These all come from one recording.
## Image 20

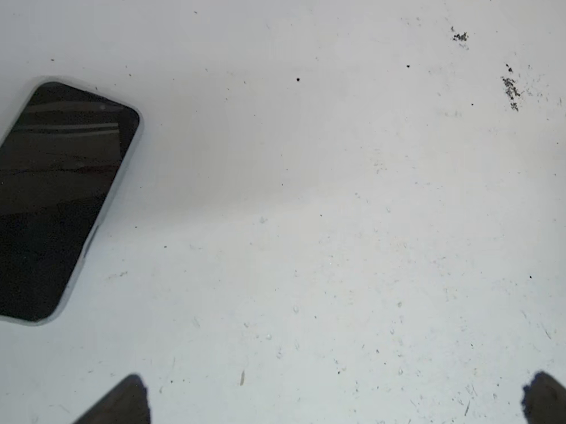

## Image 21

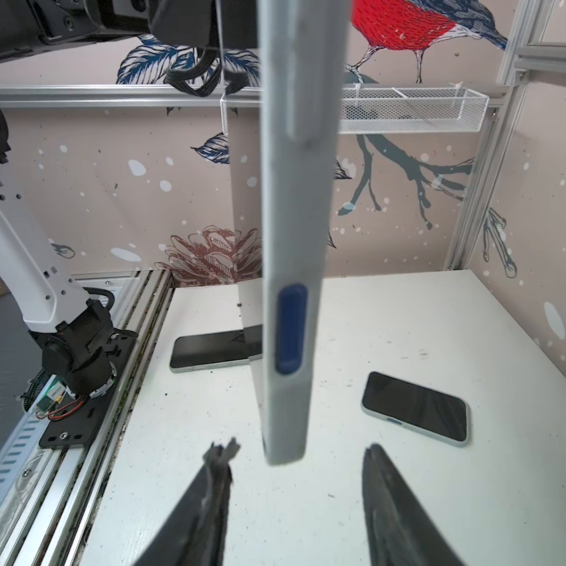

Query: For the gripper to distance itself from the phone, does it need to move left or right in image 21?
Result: Left
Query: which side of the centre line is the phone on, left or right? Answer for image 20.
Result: Left
